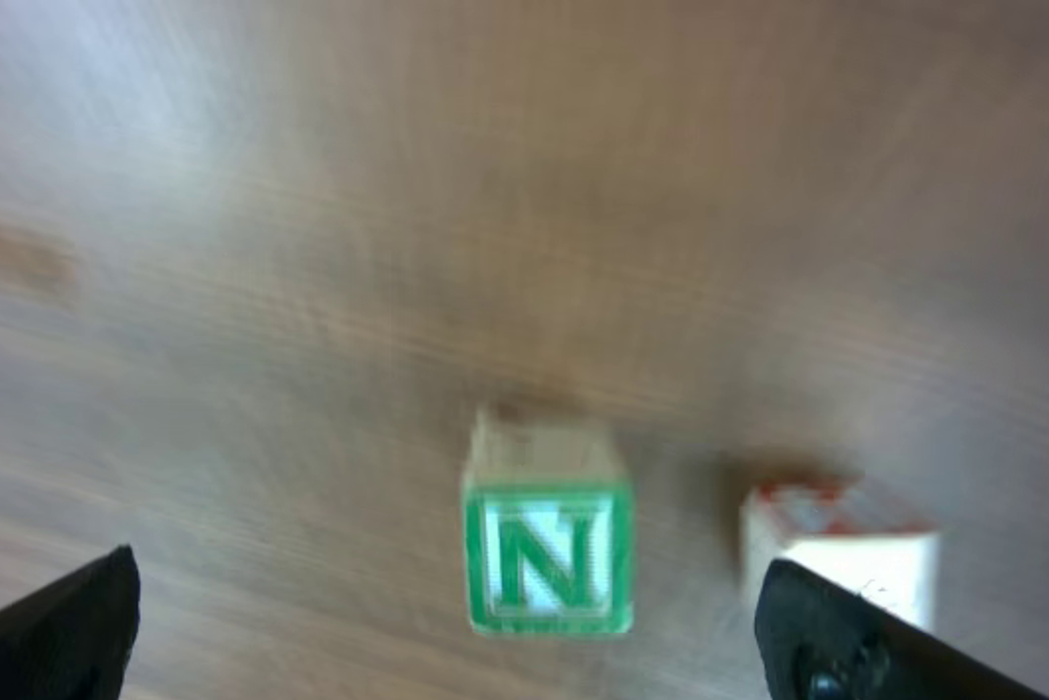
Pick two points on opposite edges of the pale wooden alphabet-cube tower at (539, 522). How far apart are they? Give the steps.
Actual span ≈ 2.9 cm
Opposite edges: (465, 522), (629, 522)
Span in pixels = 629 - 465 = 164 px
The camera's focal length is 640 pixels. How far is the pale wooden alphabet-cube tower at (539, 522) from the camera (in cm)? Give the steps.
Depth = focal length × actual span / span in pixels = 640 × 2.9 / 164 = 11.3 cm
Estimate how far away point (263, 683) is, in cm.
19.5
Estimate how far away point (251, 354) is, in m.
0.174
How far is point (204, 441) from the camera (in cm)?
18.1
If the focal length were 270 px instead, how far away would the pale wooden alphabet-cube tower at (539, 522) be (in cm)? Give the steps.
Depth = focal length × actual span / span in pixels = 270 × 2.9 / 164 = 4.8 cm
